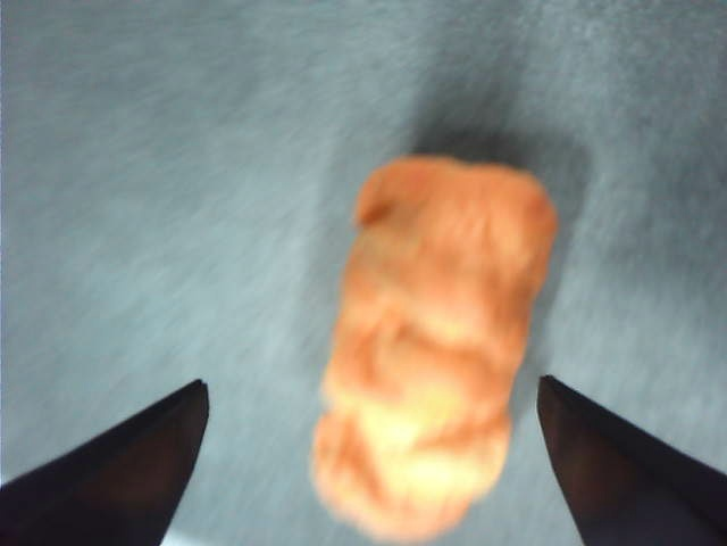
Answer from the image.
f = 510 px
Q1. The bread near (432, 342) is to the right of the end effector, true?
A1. Yes.

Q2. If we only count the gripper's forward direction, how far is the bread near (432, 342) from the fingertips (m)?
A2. Roughly 0.009 meters ahead of the tips.

